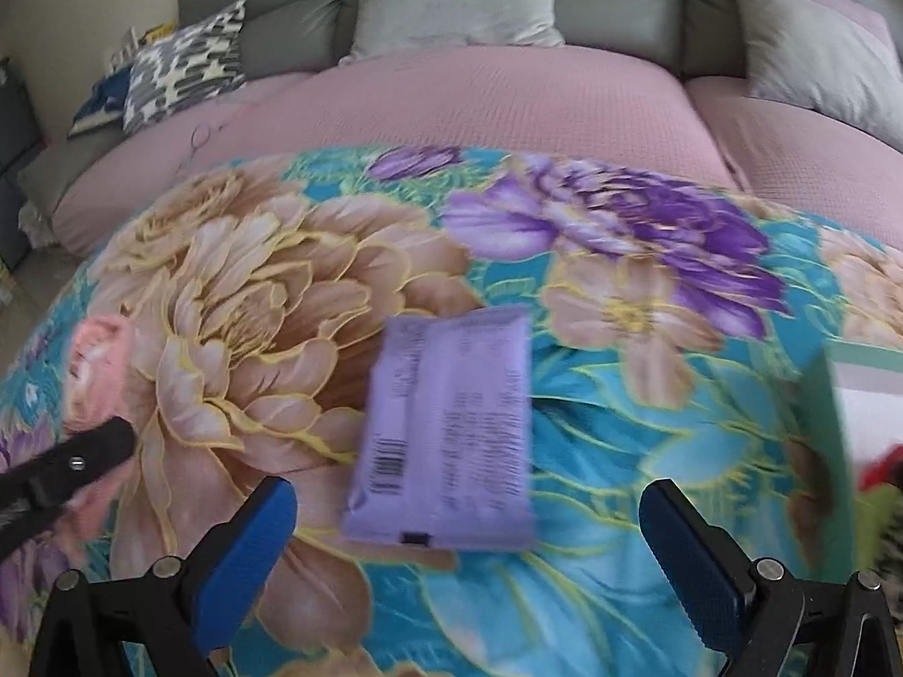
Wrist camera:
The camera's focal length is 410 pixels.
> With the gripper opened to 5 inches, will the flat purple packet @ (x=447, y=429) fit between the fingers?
Yes
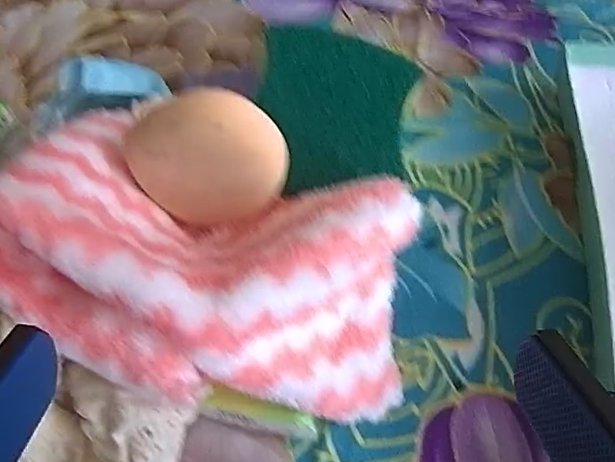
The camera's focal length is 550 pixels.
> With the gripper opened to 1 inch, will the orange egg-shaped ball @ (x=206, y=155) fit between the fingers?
No
